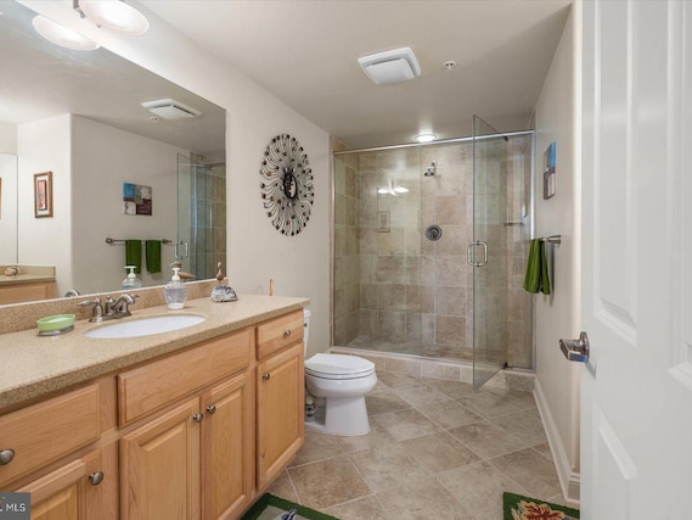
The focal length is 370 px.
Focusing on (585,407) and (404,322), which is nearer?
(585,407)

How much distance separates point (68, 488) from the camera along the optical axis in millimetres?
876

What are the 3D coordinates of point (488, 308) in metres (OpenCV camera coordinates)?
(1.16, 0.40, 3.08)

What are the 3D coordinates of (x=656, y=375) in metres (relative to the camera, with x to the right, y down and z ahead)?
(0.43, 0.16, 0.53)

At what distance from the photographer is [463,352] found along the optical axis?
12.6ft

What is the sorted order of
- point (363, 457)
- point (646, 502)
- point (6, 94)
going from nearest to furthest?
point (646, 502), point (6, 94), point (363, 457)

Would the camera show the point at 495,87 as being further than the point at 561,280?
Yes

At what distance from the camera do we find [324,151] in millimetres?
3607

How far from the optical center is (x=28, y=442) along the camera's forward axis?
0.80 metres

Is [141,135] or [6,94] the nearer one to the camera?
[6,94]

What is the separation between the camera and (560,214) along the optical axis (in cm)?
211

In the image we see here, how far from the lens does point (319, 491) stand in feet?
5.97

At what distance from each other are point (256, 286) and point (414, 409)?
1450 millimetres

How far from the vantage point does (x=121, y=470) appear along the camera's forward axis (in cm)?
101

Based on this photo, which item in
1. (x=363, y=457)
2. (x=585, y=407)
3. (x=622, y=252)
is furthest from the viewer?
(x=363, y=457)

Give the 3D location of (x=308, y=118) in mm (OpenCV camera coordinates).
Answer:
(-334, -1233, 3253)

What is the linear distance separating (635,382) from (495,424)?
2.19 m

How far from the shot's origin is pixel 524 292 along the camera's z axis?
363 centimetres

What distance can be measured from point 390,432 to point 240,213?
1.70m

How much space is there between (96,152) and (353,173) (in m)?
2.94

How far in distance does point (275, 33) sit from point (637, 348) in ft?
6.83

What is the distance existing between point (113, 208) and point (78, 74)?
0.56 m

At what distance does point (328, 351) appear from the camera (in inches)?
145
